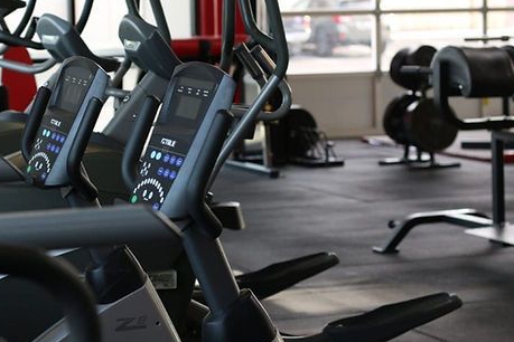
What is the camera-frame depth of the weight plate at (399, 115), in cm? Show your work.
Edge pixels: (407, 93), (396, 143)
True span parallel to the image plane ~ 36.8 cm
Apparent span = sqrt((407 - 396)**2 + (143 - 93)**2) = 51 px
Focal length ~ 1250 px
Depth = focal length * true span / apparent span = 1250 * 36.8 / 51 = 902.0 cm
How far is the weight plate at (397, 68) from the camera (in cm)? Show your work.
Edge pixels: (404, 48), (401, 87)
True span parallel to the image plane ~ 25.8 cm
Apparent span = sqrt((404 - 401)**2 + (87 - 48)**2) = 39 px
Depth = focal length * true span / apparent span = 1250 * 25.8 / 39 = 826.9 cm
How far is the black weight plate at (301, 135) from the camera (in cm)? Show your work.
Edge pixels: (300, 106), (305, 157)
True span parallel to the image plane ~ 40.9 cm
Apparent span = sqrt((305 - 300)**2 + (157 - 106)**2) = 51 px
Depth = focal length * true span / apparent span = 1250 * 40.9 / 51 = 1002.5 cm
